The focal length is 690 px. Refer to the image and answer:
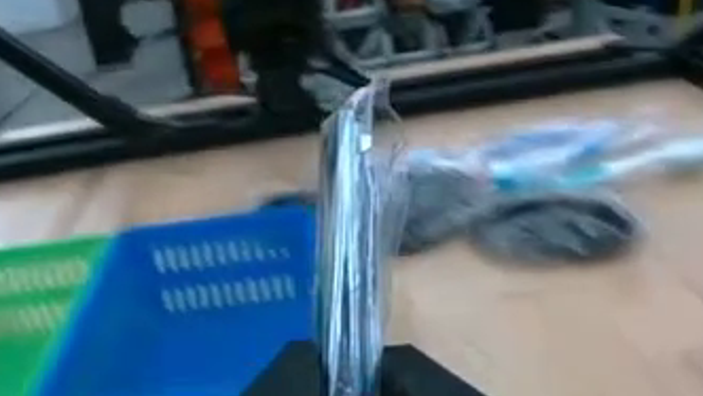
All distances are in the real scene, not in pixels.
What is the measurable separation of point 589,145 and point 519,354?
234 mm

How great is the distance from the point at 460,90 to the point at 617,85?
13.9 centimetres

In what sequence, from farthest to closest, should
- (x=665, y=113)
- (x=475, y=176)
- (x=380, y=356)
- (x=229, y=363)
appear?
(x=665, y=113) > (x=475, y=176) > (x=229, y=363) > (x=380, y=356)

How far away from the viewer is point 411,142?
0.591 m

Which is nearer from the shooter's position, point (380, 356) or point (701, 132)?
point (380, 356)

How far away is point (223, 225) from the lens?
0.366 m

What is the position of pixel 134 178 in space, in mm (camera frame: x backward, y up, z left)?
(-593, 17, 190)

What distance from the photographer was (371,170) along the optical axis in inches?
4.23

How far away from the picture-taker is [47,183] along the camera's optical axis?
0.616m

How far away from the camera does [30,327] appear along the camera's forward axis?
0.376m

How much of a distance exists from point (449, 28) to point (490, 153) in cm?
176.3

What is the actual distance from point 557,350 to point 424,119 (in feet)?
1.102

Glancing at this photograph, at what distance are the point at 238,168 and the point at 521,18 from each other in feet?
8.517

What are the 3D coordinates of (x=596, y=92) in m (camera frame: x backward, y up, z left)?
(-0.648, 0.092, -0.213)

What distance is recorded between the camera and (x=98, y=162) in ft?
2.090

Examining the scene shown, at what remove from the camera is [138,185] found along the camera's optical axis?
0.582 m

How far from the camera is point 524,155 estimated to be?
1.675 ft

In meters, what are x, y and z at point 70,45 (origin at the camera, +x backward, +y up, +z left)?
(-4.229, 0.950, 1.750)

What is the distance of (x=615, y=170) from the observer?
19.01 inches

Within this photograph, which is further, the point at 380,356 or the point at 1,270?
the point at 1,270

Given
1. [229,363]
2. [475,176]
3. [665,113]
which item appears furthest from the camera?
[665,113]

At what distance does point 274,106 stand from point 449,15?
5.382 feet

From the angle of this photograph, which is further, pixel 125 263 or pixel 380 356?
pixel 125 263
